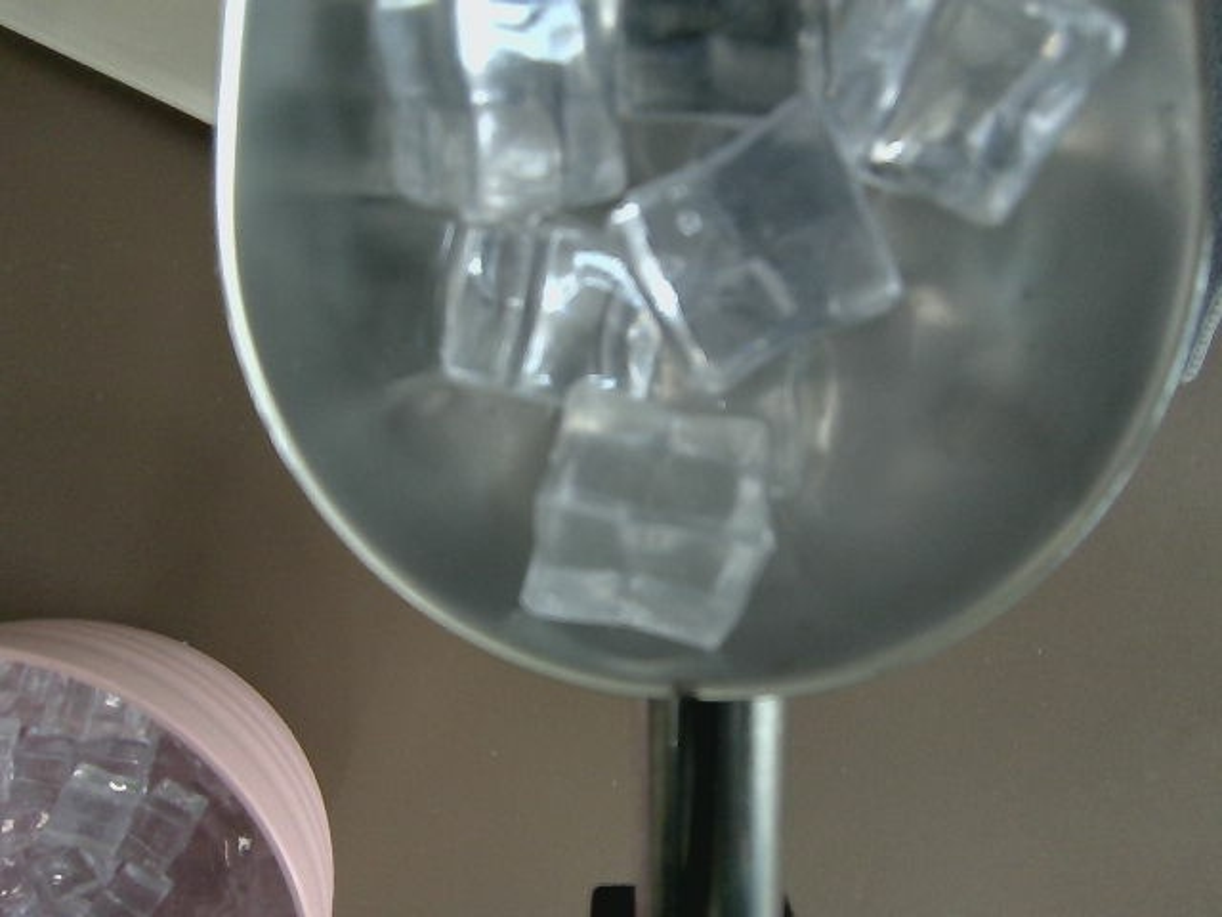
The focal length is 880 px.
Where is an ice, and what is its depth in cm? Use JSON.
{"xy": [951, 94], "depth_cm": 17.4}
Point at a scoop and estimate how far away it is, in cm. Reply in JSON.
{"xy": [990, 415], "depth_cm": 16.9}
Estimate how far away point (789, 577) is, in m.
0.155
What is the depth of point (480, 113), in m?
0.182
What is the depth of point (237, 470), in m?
0.338
